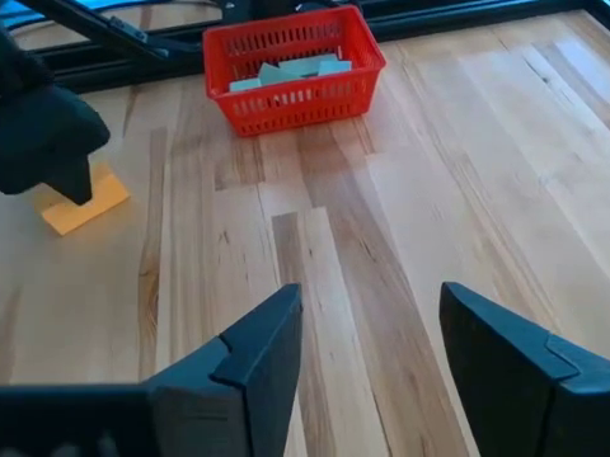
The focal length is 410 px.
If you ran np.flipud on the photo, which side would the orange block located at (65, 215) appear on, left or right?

left

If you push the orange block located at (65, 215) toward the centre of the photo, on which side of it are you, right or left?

left

